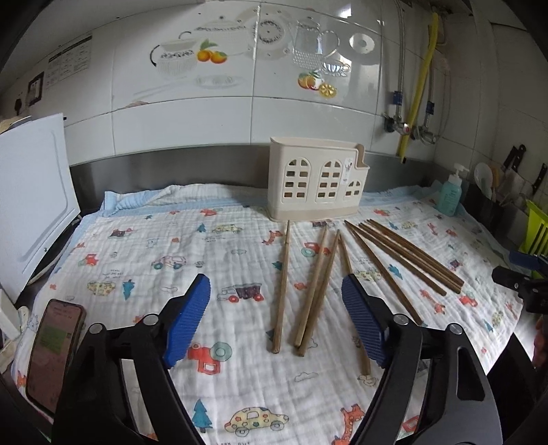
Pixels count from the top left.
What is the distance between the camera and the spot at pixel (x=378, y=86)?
In this image, the depth of the spot at pixel (x=378, y=86) is roughly 43.4 centimeters.

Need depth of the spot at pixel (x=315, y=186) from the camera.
The spot at pixel (x=315, y=186) appears at a camera distance of 36.1 centimeters.

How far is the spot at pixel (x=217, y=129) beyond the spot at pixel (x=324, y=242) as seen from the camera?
Subtracting the depth of the spot at pixel (x=324, y=242) from that of the spot at pixel (x=217, y=129) gives 8.0 centimeters.

